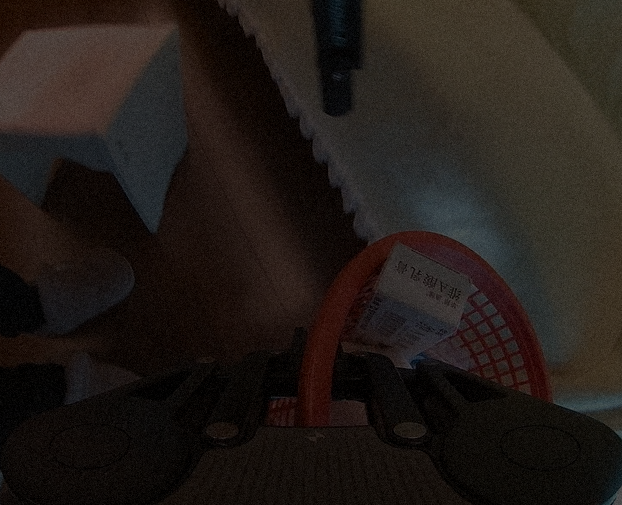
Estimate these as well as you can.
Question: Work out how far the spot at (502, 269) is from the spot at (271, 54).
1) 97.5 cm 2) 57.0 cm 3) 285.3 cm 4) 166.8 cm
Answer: 2

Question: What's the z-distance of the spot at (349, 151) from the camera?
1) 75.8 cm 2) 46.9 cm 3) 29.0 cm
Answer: 2

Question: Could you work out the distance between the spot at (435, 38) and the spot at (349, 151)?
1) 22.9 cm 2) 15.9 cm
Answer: 1

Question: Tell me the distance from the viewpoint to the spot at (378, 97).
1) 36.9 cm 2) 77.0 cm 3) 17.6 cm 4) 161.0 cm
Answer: 1

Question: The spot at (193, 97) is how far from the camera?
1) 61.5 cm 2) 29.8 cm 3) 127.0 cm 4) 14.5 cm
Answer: 1

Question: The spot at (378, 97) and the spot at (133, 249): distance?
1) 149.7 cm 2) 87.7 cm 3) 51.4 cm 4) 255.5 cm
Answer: 3

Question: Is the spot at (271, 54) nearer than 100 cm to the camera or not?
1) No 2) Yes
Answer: 2

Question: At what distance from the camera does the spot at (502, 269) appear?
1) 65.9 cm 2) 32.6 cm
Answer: 2

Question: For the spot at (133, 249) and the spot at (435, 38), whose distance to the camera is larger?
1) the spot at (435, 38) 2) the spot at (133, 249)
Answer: 2

